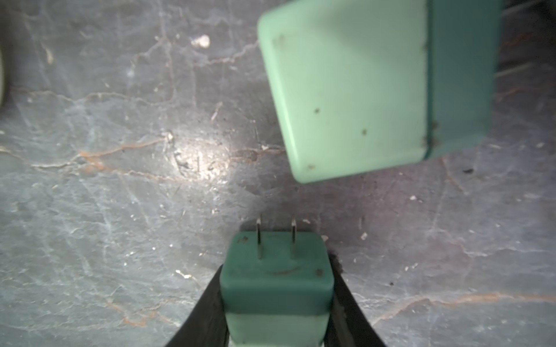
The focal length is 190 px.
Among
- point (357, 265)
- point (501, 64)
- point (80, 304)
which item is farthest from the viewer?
point (80, 304)

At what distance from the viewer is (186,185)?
8.6 cm

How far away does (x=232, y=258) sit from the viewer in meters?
0.079

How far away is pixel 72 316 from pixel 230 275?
135mm

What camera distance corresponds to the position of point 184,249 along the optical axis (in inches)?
3.93

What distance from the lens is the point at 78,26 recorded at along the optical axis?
65 millimetres

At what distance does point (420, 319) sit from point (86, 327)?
21.0 centimetres

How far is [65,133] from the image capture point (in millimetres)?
79

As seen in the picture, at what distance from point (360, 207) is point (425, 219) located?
30 mm

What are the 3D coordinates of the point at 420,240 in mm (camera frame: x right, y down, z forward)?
(69, 31, 92)

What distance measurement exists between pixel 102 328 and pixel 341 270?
6.25 inches

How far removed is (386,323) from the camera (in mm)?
114

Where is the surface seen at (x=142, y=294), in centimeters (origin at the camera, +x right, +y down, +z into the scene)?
(-7.8, 6.8, 11.4)

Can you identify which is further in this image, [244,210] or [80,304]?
[80,304]

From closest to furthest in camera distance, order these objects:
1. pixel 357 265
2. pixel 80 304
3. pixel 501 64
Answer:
pixel 501 64, pixel 357 265, pixel 80 304

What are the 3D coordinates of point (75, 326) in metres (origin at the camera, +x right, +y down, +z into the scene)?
(-0.131, 0.096, 0.128)

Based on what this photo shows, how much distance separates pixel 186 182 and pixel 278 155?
0.138ft

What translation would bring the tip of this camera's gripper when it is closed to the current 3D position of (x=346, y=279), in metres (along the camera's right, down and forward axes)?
(0.038, 0.003, 0.008)

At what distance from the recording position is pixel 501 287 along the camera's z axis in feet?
0.330

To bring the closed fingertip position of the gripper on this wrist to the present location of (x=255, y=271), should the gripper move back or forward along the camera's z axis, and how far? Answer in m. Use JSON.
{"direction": "back", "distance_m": 0.021}

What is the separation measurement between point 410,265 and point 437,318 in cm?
4.5

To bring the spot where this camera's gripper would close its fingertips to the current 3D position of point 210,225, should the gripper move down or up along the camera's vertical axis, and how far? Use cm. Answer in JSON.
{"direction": "up", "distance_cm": 2.6}

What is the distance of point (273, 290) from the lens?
0.233 feet

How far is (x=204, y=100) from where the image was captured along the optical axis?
7.2cm

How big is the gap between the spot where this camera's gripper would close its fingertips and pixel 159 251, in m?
0.061

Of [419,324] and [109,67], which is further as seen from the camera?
[419,324]

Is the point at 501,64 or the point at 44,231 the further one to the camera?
the point at 44,231
